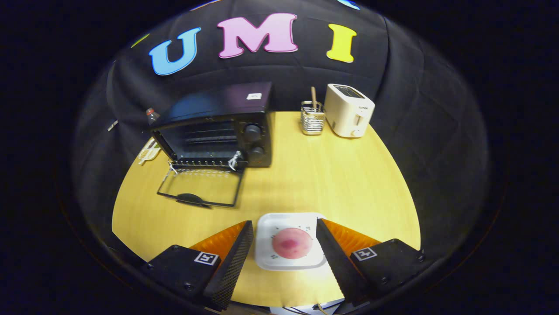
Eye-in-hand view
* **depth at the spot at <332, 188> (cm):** 34.1
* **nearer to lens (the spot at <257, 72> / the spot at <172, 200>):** spot at <172, 200>
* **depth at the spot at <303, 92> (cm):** 66.8
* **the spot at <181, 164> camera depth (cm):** 36.5
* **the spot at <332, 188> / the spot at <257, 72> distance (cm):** 66.2
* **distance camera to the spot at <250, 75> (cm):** 56.2
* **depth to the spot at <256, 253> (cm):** 22.2
